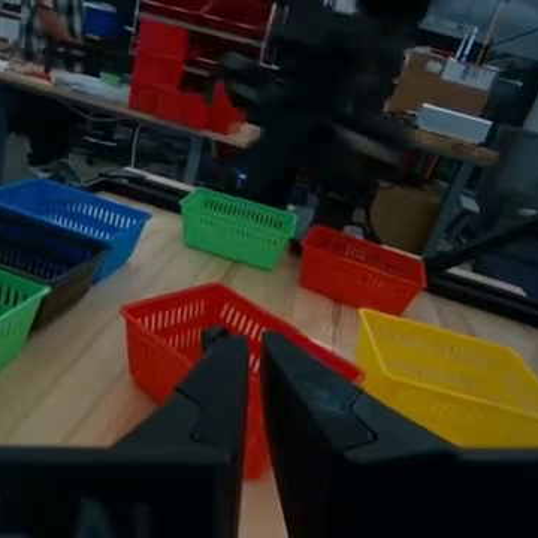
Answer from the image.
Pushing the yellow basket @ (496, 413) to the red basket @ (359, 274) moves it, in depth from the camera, farther
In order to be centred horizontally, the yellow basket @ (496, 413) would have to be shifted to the left.
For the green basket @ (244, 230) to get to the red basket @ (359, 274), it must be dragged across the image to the right.
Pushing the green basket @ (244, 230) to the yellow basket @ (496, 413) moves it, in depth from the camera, closer
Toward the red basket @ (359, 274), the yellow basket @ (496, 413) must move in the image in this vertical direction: up.
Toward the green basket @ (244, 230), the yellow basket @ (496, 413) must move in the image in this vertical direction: up.
